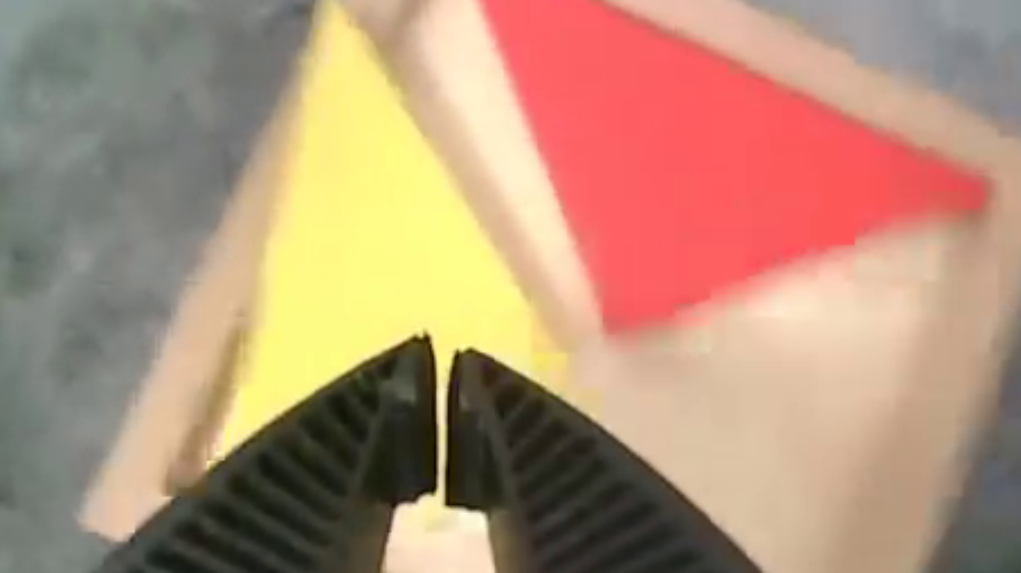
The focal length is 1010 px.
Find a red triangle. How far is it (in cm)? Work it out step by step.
Pixel: (702, 176)
Edge pixels: (609, 327), (733, 62)
Size in pixels = √((733 − 609)² + (327 − 62)²) = 293 px
True size ≈ 4.9 cm
Distance = focal length × true size / size in pixels = 1010 × 4.9 / 293 = 16.9 cm
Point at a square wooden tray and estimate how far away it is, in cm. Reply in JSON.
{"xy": [842, 387], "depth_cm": 16.9}
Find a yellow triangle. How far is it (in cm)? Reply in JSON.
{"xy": [383, 259], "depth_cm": 16.5}
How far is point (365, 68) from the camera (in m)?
0.165
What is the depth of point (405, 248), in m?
0.165
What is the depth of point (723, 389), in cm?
16.8
